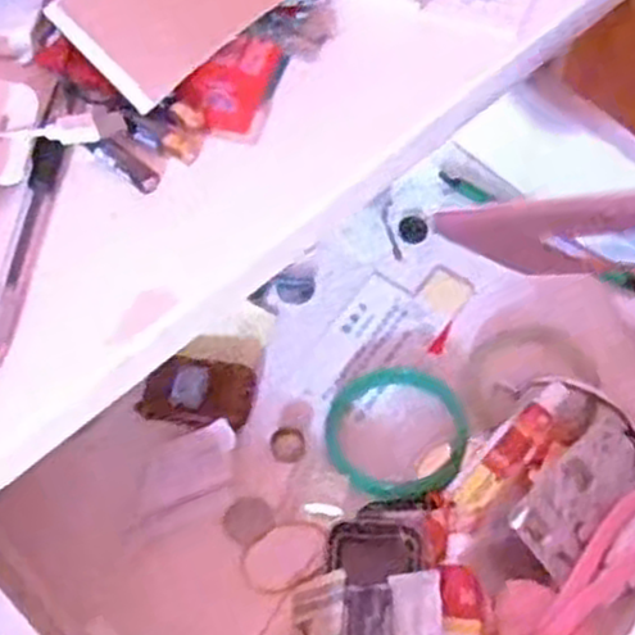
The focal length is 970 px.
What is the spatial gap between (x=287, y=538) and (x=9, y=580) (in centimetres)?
13.3

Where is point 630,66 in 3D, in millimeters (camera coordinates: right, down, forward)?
(394, -316, 1220)

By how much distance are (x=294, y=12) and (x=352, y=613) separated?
0.908 feet

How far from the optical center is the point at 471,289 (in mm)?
564

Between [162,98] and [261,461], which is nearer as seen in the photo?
[162,98]

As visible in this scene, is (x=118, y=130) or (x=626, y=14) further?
(x=626, y=14)

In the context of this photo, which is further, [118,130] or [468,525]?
[468,525]

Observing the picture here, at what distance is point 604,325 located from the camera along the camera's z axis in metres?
0.535

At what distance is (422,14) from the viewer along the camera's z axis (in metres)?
0.456

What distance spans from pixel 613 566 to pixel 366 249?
0.761 ft

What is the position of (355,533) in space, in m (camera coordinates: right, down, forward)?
(0.019, 0.107, 0.477)

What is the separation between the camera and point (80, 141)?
409mm

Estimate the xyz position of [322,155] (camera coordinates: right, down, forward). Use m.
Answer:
(0.002, -0.070, 0.429)

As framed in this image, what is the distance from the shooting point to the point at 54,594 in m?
0.460

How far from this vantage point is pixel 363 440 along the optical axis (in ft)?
1.676

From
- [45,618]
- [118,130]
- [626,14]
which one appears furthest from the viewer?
[626,14]

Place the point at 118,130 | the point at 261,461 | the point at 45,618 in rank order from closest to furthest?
the point at 118,130 < the point at 45,618 < the point at 261,461

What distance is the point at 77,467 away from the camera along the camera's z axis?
490mm

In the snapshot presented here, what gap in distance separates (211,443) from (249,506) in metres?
0.039

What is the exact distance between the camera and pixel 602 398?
1.664 feet

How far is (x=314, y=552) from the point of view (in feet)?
1.587

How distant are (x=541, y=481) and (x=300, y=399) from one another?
5.36 inches

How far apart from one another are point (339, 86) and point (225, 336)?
0.164m
